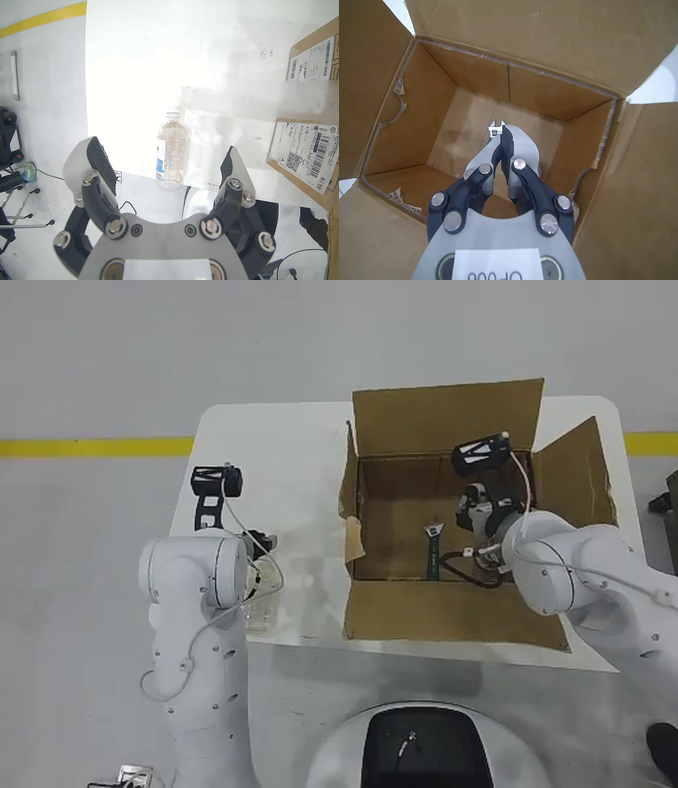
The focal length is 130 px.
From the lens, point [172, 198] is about 1001mm away.
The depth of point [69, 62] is 947mm.
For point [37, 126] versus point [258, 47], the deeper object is point [37, 126].
